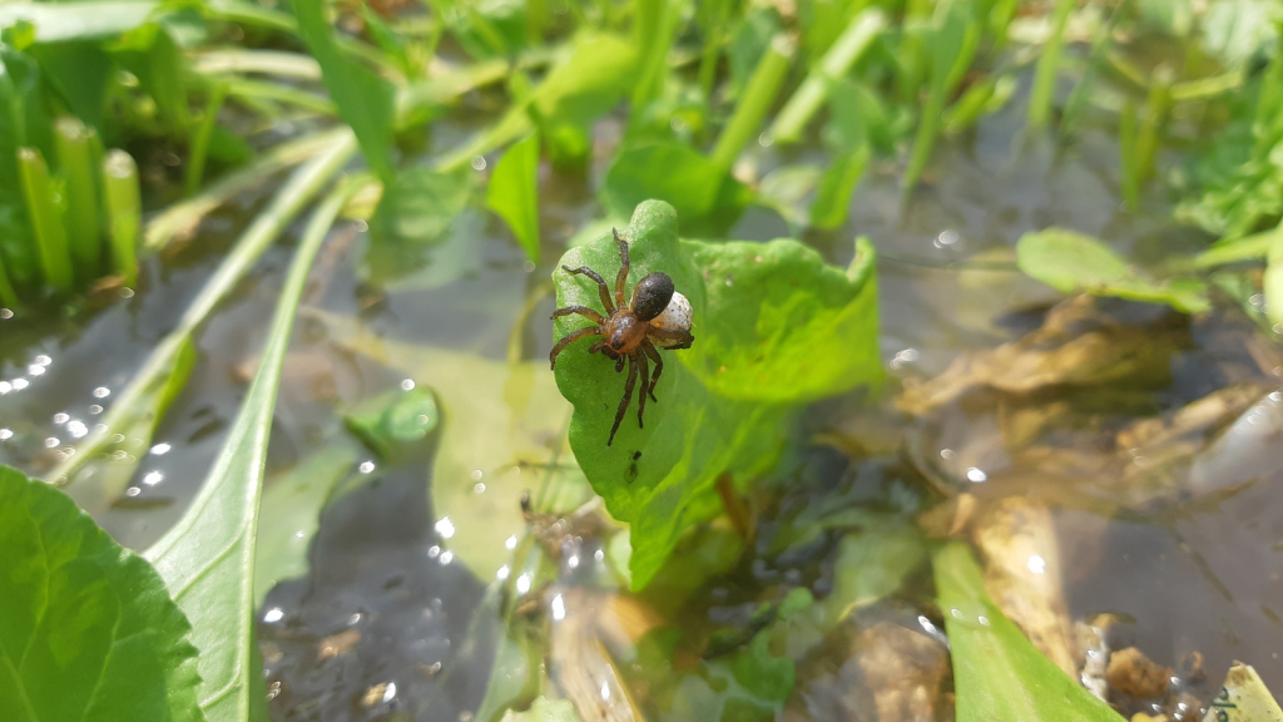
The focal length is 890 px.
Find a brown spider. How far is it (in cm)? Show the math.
Position in the image: (630, 329)
Opposite edges: (618, 231), (638, 426)
Size in the image = √((638 - 618)² + (426 - 231)²) = 196 px
Real size ≈ 1.9 cm
Depth = focal length × real size / size in the image = 890 × 1.9 / 196 = 8.6 cm
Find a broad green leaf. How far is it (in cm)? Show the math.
Position in the image: (714, 379)
Opposite edges: (599, 491), (857, 245)
Size in the image = √((857 - 599)² + (491 - 245)²) = 356 px
Real size ≈ 3.5 cm
Depth = focal length × real size / size in the image = 890 × 3.5 / 356 = 8.8 cm
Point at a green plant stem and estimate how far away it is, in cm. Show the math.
Position in the image: (216, 291)
Opposite edges: (57, 483), (350, 132)
Size in the image = √((350 - 57)² + (483 - 132)²) = 457 px
Real size ≈ 6.6 cm
Depth = focal length × real size / size in the image = 890 × 6.6 / 457 = 12.9 cm
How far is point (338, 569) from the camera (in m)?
0.096
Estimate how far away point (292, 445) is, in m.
0.108
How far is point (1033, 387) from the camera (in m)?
0.111
